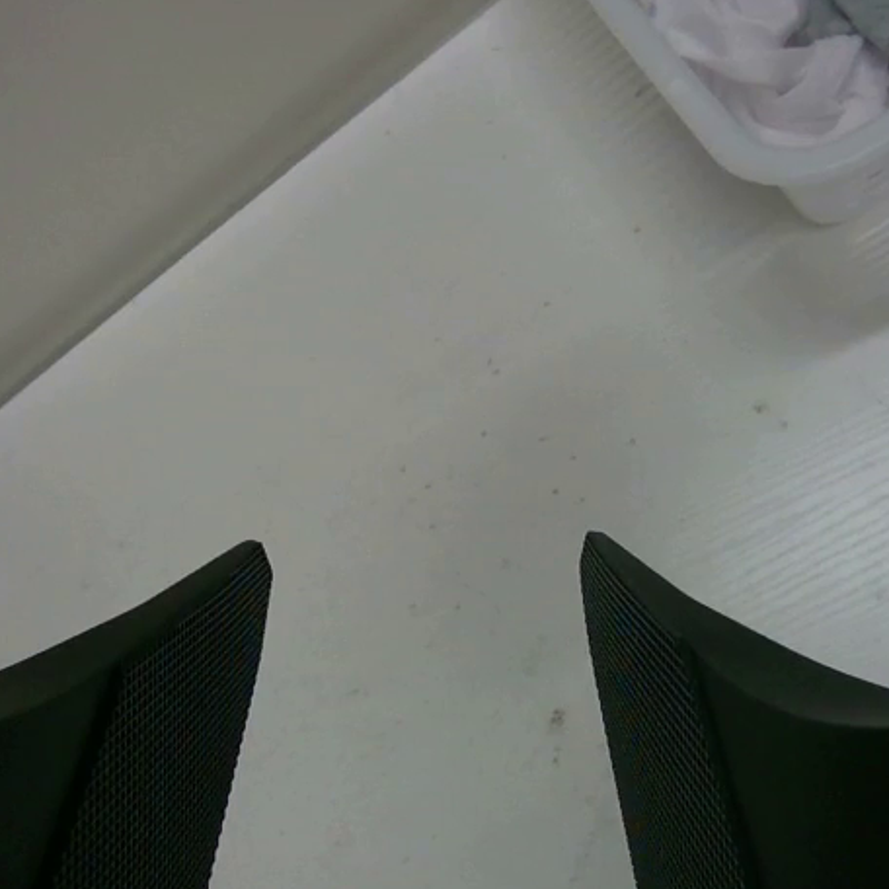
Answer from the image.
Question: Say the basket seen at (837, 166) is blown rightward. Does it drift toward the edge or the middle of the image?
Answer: The edge.

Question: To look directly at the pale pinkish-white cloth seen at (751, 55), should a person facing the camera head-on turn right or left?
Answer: Left.

